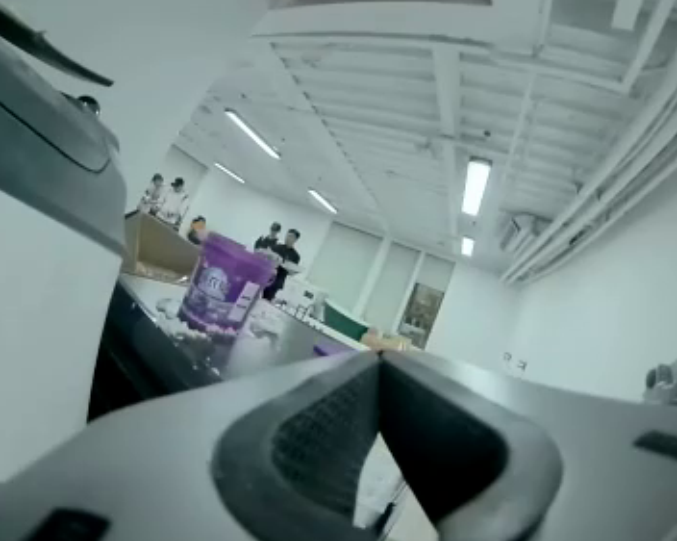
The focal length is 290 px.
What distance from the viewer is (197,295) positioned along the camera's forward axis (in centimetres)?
55.1

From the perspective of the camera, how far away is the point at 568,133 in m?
1.56

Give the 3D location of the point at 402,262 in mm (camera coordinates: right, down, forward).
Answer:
(1059, -113, 4729)

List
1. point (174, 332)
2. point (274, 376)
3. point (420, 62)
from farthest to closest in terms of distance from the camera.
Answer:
point (420, 62)
point (174, 332)
point (274, 376)

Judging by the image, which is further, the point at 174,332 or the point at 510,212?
the point at 510,212

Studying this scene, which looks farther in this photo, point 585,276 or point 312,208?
point 312,208

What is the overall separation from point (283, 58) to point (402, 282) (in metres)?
3.63

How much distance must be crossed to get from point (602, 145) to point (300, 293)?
17.037ft

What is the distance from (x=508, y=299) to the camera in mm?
4120

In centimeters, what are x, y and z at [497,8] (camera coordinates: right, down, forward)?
(67.9, -113.1, 82.5)

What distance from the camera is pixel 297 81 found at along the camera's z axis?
2511mm

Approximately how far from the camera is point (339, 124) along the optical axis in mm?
2942

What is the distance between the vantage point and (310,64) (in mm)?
2159

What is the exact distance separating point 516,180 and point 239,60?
10.214 feet

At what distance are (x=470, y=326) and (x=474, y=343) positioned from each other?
0.28 m

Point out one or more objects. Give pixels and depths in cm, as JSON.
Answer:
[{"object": "tub", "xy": [225, 289], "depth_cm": 55.0}]

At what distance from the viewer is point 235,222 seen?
16.413 feet

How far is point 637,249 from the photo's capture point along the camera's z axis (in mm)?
1481
